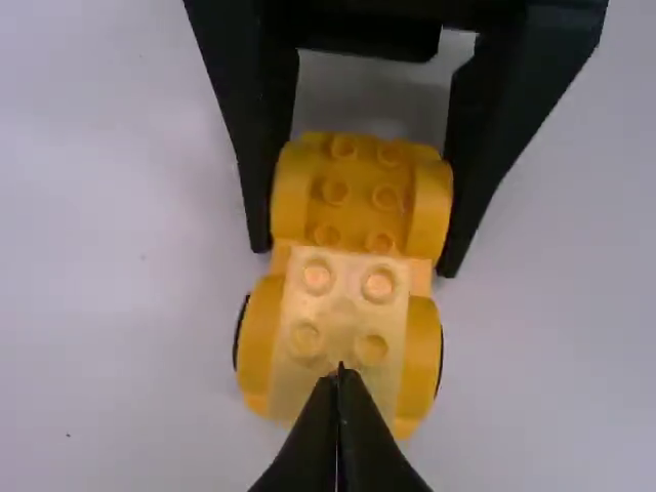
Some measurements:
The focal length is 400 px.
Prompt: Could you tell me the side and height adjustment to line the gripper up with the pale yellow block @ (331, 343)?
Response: left: 0.2cm, up: 0.6cm

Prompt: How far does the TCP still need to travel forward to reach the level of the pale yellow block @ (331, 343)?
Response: 1.2cm

